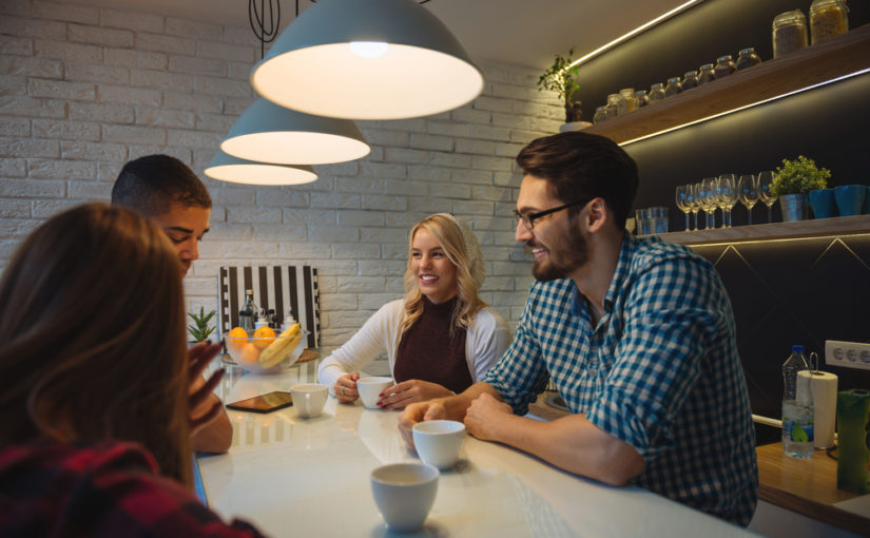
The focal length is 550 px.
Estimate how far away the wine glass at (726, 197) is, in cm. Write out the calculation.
Edge pixels: (726, 174), (726, 227)
Real size ≈ 21.7 cm
Apparent size = 227 - 174 = 53 px
Depth = focal length × real size / apparent size = 550 × 21.7 / 53 = 225.2 cm
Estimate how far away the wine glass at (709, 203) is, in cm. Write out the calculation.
Edge pixels: (707, 178), (710, 229)
Real size ≈ 21.7 cm
Apparent size = √((710 - 707)² + (229 - 178)²) = 51 px
Depth = focal length × real size / apparent size = 550 × 21.7 / 51 = 234.0 cm
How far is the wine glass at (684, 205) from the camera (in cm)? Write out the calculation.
Edge pixels: (682, 185), (684, 231)
Real size ≈ 20.7 cm
Apparent size = √((684 - 682)² + (231 - 185)²) = 46 px
Depth = focal length × real size / apparent size = 550 × 20.7 / 46 = 247.5 cm
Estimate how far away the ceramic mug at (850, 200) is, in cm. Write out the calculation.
Edge pixels: (834, 197), (866, 197)
Real size ≈ 10.8 cm
Apparent size = 866 - 834 = 32 px
Depth = focal length × real size / apparent size = 550 × 10.8 / 32 = 185.6 cm
